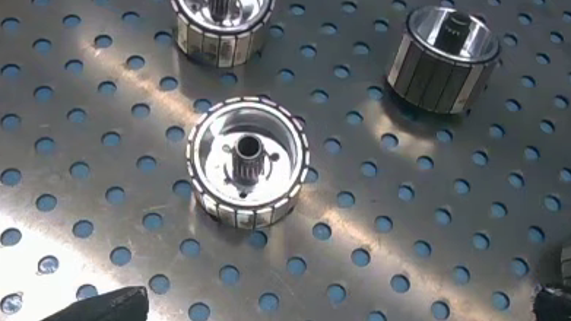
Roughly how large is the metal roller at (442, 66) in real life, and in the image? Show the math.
Actual size ≈ 3.8 cm
Endpoints: (427, 108), (462, 12)
Apparent size = √((462 - 427)² + (108 - 12)²) = 102 px
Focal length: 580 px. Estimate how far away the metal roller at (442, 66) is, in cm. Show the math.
Depth = focal length · actual size / apparent size = 580 · 3.8 / 102 = 21.6 cm
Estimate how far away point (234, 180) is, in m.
0.19
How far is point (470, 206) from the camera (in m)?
0.22
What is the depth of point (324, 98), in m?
0.23
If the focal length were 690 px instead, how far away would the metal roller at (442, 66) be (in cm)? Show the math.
Depth = focal length · actual size / apparent size = 690 · 3.8 / 102 = 25.7 cm
